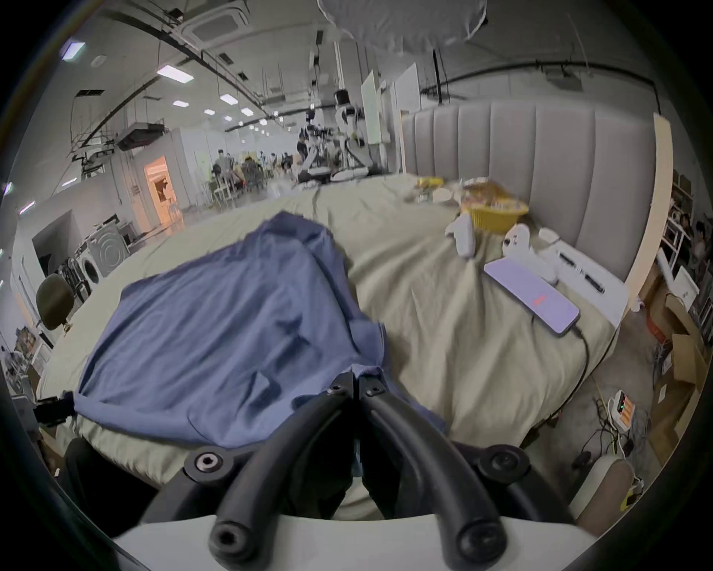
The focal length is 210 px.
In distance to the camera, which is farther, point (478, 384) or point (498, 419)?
point (478, 384)

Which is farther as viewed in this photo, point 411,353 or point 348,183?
point 348,183

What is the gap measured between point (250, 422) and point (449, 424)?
0.548 feet

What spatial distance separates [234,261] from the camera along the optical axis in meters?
0.410

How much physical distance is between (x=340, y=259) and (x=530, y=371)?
29.8 centimetres

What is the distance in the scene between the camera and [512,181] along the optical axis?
428 millimetres

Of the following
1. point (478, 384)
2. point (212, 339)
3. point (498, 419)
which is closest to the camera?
point (498, 419)

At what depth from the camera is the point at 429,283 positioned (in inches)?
11.15

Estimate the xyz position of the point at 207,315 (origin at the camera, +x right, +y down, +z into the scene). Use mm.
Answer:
(-235, 46, 275)

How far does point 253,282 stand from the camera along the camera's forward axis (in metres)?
0.327

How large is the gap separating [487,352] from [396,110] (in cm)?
376.5

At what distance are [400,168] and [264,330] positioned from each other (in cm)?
373.0

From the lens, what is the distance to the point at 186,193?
15.926 ft

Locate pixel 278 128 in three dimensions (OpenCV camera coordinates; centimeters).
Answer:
(-248.4, -498.3, 519.0)

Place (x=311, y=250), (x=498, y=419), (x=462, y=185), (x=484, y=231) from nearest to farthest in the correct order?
1. (x=498, y=419)
2. (x=311, y=250)
3. (x=484, y=231)
4. (x=462, y=185)

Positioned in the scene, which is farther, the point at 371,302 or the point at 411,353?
the point at 371,302

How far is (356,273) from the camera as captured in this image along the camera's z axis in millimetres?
319

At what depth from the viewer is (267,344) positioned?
8.72 inches

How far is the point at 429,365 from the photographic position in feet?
0.598

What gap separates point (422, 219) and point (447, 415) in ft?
1.415

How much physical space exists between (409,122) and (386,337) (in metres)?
1.061

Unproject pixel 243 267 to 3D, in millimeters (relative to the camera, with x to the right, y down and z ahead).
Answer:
(-226, -37, 382)

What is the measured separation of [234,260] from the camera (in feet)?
1.356
